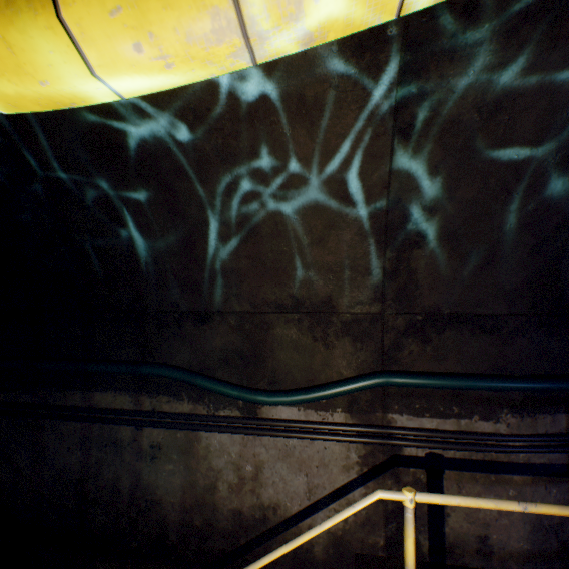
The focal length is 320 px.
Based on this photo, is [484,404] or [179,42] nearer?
[179,42]

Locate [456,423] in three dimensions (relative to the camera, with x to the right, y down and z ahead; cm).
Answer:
(159, 129, 289)

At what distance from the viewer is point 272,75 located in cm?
212

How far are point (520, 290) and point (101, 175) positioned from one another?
386 centimetres

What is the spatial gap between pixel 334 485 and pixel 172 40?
3.48 m

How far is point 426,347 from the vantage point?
298cm

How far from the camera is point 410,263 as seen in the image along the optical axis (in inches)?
114

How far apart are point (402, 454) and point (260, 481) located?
55.8 inches

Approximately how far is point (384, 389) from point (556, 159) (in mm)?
2299

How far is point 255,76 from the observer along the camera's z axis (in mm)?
2138

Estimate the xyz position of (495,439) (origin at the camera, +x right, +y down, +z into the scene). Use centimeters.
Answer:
(188, 138, 276)

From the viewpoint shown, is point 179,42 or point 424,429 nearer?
point 179,42

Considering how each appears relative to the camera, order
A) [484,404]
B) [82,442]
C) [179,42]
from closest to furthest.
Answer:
1. [179,42]
2. [484,404]
3. [82,442]

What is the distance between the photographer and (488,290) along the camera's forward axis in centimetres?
282

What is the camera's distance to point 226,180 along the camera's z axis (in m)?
2.79

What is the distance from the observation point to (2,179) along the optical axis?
3.13 m

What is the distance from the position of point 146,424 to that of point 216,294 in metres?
1.56

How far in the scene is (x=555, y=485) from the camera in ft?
9.15

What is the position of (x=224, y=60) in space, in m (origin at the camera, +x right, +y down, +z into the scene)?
(-0.20, -0.74, 1.08)

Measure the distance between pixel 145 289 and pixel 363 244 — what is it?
7.59 ft

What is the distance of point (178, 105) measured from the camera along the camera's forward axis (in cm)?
237

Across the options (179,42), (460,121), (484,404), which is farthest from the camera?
(484,404)

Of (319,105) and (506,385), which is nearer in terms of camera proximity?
(319,105)
